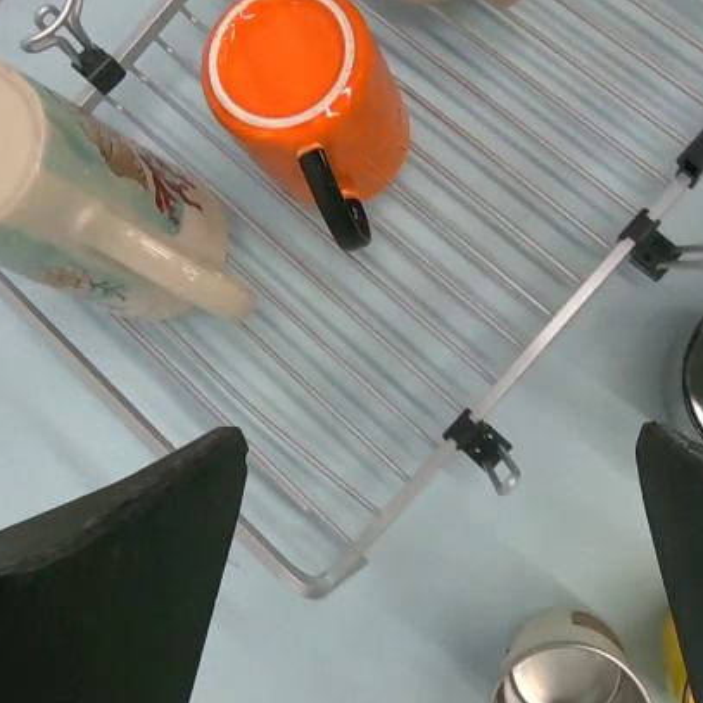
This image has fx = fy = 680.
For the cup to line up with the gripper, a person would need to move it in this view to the right.
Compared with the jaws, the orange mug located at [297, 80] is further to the left in the image.
